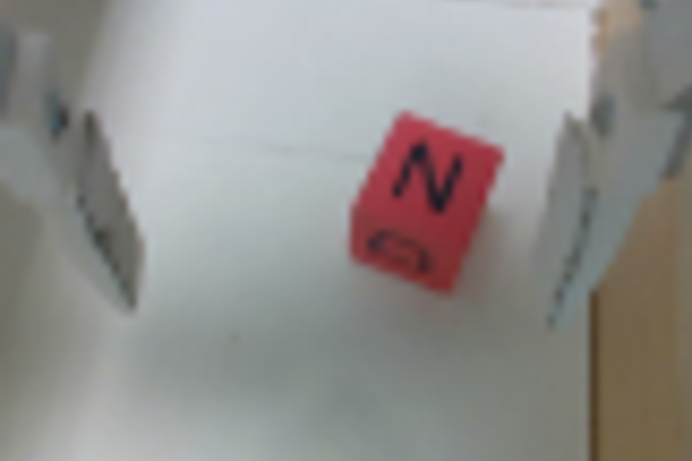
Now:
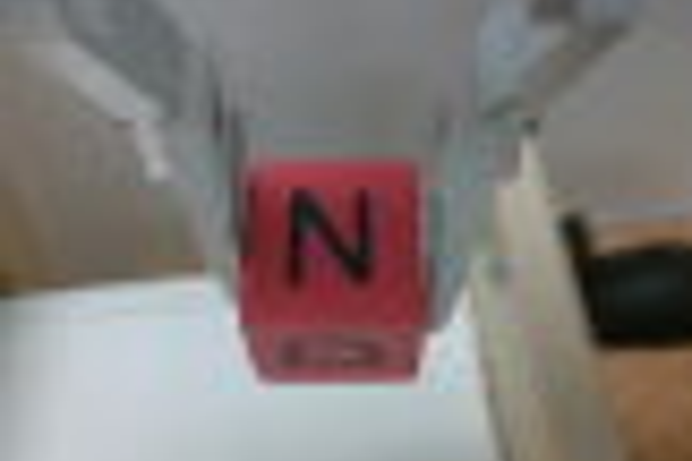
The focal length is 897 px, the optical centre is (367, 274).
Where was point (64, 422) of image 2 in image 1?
[162, 82]
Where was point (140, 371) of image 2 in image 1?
[239, 48]
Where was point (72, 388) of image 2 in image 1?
[172, 51]
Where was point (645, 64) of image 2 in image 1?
out of view
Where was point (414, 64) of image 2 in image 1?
out of view
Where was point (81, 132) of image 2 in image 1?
out of view
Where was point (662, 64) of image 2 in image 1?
out of view
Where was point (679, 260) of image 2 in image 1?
out of view
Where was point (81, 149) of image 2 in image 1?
out of view
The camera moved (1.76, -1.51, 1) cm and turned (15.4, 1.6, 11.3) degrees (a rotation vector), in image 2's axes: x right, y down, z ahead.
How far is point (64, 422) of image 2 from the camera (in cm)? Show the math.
Match in image 1: (162, 82)
Lens distortion: small
Corrected for the turn = (162, 82) rotated by (-15.4, -1.6, -11.3) degrees = (129, 370)
Disparity in x = 129 - 64 = 65 px
Pixels from centre = 129 - 367 = -238 px
Depth = (focal length * move right - pixels from centre * move ahead) / disparity = (897 * 1.76 - (-238) * 1) / 65 = (1578.72 - (-238)) / 65 = 1816.72 / 65 = 27.9 cm
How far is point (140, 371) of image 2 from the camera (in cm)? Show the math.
Match in image 1: (239, 48)
Lens distortion: small
Corrected for the turn = (239, 48) rotated by (-15.4, -1.6, -11.3) degrees = (200, 323)
Disparity in x = 200 - 140 = 60 px
Pixels from centre = 200 - 367 = -167 px
Depth = (focal length * move right - pixels from centre * move ahead) / disparity = (897 * 1.76 - (-167) * 1) / 60 = (1578.72 - (-167)) / 60 = 1745.72 / 60 = 29.1 cm
